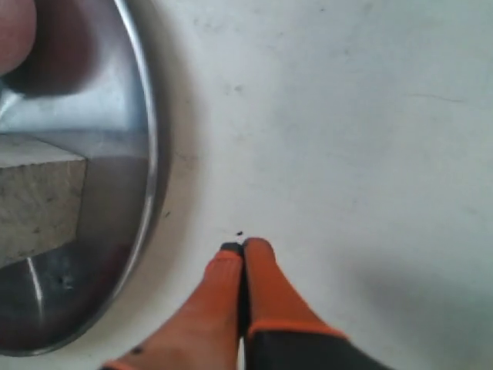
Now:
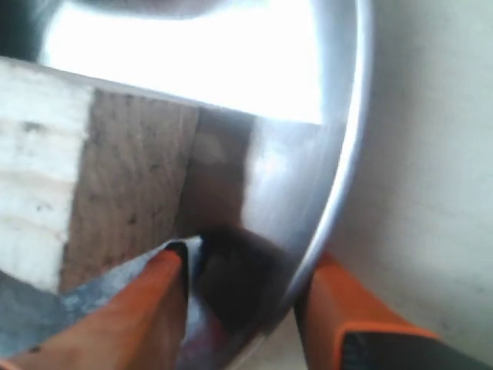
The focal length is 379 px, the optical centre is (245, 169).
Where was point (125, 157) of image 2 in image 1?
moved
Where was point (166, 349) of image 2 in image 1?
on the gripper
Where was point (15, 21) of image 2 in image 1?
out of view
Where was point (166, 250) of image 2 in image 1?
on the gripper
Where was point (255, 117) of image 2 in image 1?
out of view
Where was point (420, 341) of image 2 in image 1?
on the gripper
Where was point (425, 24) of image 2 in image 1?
out of view
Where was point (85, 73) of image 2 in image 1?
out of view
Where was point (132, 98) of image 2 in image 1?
moved
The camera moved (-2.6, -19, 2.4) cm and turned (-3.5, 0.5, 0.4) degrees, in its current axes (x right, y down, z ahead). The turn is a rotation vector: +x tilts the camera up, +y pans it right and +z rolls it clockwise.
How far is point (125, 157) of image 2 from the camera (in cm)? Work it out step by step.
Match in image 1: it moved, so can't triangulate
Estimated depth ≈ 9.3 cm
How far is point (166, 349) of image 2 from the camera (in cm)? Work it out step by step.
Match in image 1: it moves with the camera, so can't triangulate
Estimated depth ≈ 9.1 cm
